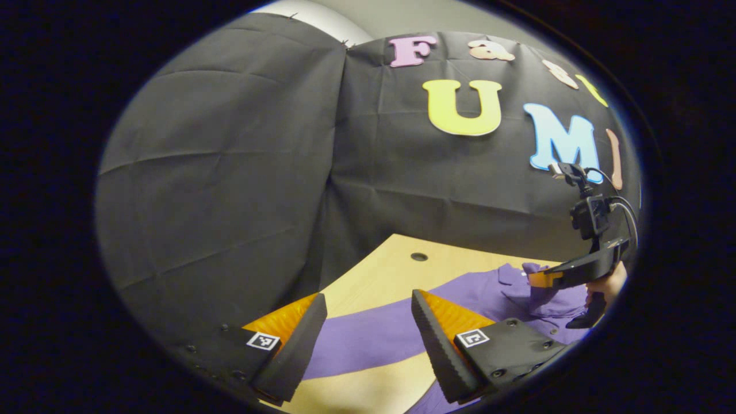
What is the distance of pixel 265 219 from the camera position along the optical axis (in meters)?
0.696

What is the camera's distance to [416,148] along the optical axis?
2.339 feet

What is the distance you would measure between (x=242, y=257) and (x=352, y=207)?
23.45 inches

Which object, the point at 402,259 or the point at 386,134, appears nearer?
the point at 402,259

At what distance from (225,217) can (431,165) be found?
0.834 metres

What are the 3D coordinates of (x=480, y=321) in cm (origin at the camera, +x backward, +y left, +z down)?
(-7.6, -6.8, 7.4)

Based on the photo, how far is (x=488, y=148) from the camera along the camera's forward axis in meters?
0.546

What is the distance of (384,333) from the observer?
0.261m

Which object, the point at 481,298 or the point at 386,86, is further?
the point at 386,86

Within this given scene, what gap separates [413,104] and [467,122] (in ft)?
0.852

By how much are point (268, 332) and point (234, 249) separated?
2.268 ft

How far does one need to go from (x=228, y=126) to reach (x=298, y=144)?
14.19 inches

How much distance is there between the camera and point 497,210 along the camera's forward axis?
573 millimetres

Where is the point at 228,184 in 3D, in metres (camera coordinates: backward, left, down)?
(-0.524, 0.507, -0.116)

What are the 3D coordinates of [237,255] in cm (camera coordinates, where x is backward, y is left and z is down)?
(-58.7, 52.2, 19.7)

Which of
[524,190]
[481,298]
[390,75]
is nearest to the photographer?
[481,298]

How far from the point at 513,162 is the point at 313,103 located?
955 millimetres

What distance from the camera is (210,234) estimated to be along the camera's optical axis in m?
0.476

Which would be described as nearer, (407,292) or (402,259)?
(407,292)

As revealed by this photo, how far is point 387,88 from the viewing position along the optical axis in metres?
0.726

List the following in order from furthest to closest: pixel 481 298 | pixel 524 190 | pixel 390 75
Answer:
pixel 390 75 → pixel 524 190 → pixel 481 298

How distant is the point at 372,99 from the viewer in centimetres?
77.9

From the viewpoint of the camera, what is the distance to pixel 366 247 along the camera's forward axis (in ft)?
3.070
